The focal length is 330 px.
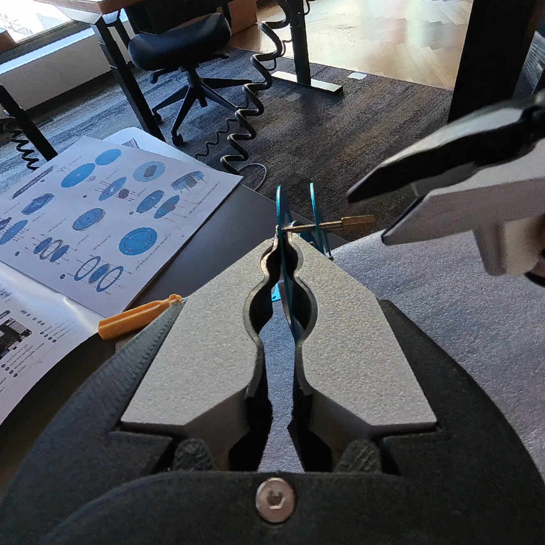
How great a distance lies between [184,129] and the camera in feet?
6.712

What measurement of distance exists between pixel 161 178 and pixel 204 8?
3.746 feet

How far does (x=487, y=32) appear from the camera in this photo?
1.391 ft

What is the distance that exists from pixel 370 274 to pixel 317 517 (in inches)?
8.97

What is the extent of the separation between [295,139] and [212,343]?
1805 mm

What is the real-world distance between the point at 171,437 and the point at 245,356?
2.3cm

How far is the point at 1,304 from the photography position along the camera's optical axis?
0.312 meters

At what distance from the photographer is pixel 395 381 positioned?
0.072m

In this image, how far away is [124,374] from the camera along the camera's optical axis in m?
0.076

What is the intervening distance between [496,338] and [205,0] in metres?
1.450

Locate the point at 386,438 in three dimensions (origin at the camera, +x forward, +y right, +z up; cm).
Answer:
(6.2, 2.2, -3.1)

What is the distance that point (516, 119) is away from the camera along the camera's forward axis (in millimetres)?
163

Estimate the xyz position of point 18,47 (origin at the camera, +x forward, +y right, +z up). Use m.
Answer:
(2.582, -1.920, 1.709)

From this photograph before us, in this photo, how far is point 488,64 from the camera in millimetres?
447

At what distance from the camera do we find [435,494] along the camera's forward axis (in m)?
0.050

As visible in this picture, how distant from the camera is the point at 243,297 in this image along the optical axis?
0.323 feet

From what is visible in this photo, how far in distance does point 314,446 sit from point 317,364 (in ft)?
0.459

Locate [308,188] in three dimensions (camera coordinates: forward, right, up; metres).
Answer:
(1.465, 0.162, 0.372)
